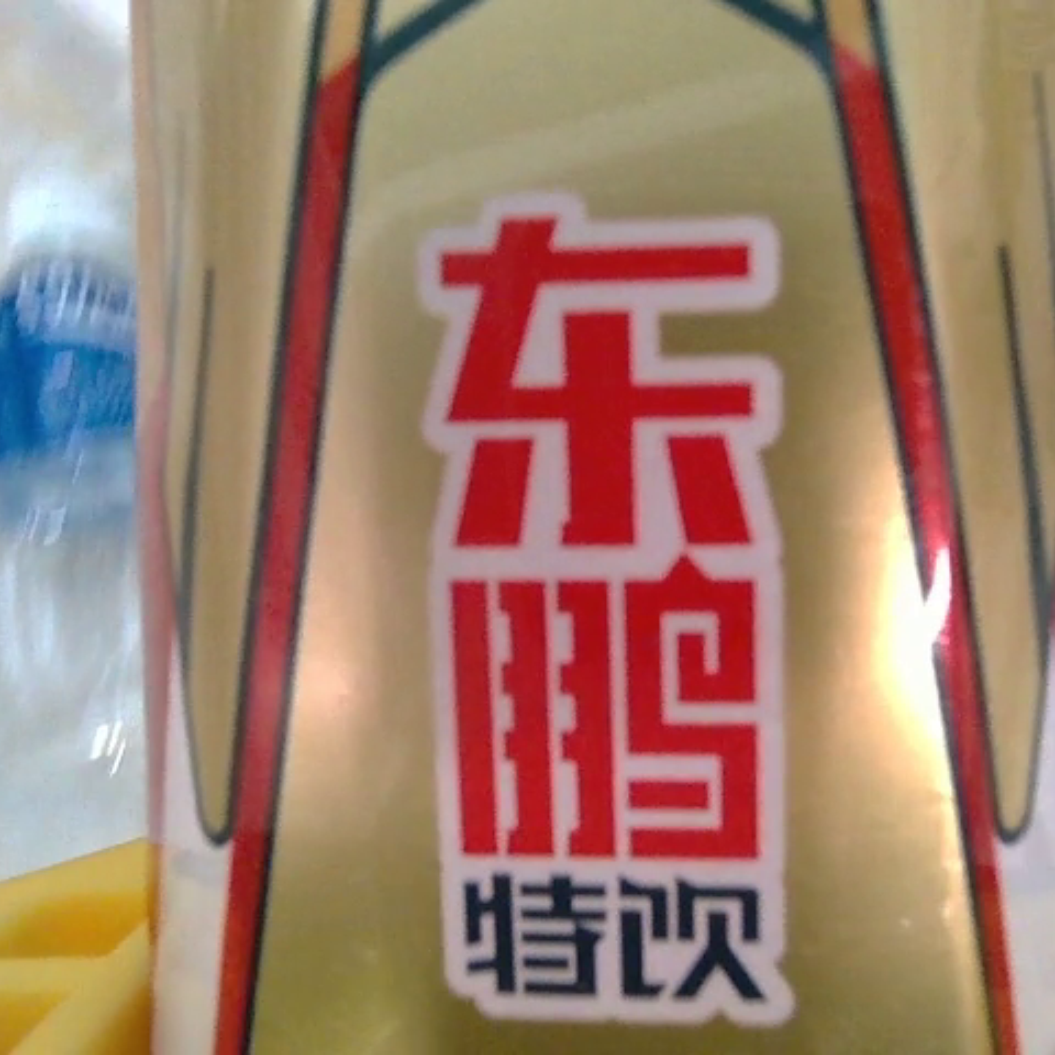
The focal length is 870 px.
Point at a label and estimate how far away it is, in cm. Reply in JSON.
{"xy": [607, 581], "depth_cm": 5.4}
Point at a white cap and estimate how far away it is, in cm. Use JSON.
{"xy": [60, 209], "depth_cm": 28.1}
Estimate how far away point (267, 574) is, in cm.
5.6
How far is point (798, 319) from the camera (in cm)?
5.3
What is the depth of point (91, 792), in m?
0.23
